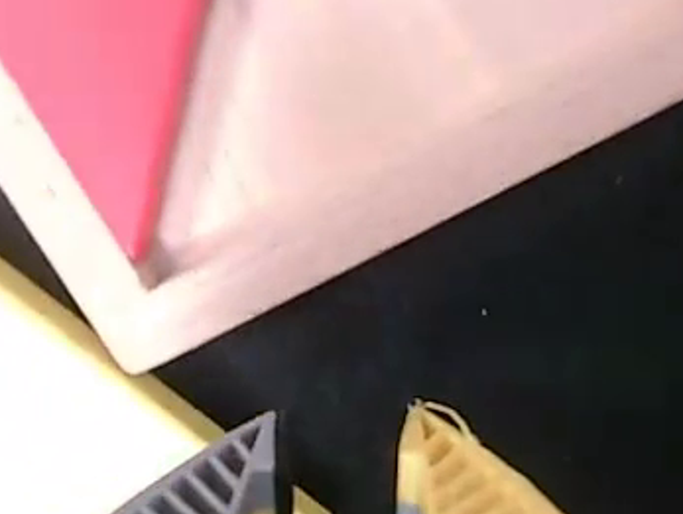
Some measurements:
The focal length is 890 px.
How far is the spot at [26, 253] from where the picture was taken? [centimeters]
Close to 14 centimeters.

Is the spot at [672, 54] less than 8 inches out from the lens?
yes

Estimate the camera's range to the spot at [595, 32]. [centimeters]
Depth: 12 centimeters.

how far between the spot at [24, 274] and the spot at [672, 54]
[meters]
~0.10 meters

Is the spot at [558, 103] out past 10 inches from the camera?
no

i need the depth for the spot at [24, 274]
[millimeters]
The camera is 137 millimeters from the spot at [24, 274].

